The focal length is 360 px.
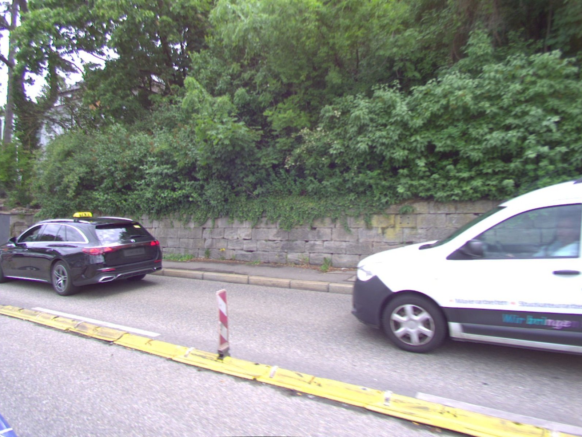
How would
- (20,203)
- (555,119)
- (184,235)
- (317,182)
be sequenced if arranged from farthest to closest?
(20,203), (184,235), (317,182), (555,119)

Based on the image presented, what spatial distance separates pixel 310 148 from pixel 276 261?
2844 mm

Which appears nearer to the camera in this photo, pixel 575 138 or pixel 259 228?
pixel 575 138

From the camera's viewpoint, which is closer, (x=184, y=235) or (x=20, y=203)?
(x=184, y=235)

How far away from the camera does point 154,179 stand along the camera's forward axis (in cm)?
1034

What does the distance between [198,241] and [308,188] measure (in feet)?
12.2

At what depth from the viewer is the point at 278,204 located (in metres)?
9.26

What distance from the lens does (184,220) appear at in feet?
35.0

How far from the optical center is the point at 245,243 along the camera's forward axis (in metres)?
9.70

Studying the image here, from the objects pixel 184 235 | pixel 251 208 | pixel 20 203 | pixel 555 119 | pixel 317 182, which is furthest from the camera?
pixel 20 203

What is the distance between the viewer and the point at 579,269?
3.28 m

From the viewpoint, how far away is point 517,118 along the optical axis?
6648mm

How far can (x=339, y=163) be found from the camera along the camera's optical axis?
8.87 m

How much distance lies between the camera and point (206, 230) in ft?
34.1

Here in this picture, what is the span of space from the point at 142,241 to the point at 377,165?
528 centimetres

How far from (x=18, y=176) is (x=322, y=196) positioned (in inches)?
698

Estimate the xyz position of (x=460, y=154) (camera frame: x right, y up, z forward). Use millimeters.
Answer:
(3436, 1257, 7671)

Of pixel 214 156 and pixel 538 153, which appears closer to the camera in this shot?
pixel 538 153

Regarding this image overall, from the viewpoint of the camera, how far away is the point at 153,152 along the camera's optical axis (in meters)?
10.2

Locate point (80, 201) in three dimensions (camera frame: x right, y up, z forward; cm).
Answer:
(-765, 59, 1264)

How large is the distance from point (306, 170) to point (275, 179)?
0.85m

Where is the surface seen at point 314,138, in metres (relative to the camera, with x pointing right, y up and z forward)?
(0.53, 1.82, 8.61)

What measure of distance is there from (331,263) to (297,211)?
1496 millimetres
